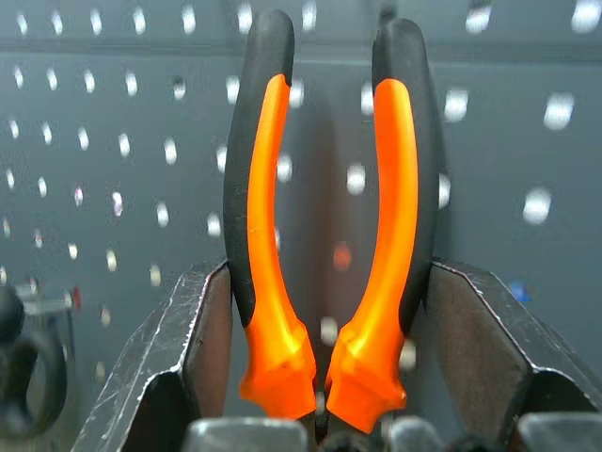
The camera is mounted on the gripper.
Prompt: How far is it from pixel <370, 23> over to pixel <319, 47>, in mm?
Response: Somewhere around 17 mm.

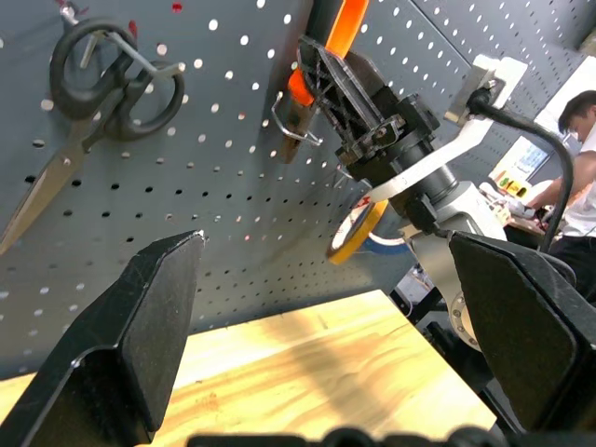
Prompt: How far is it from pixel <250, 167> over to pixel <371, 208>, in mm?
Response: Somewhere around 115 mm.

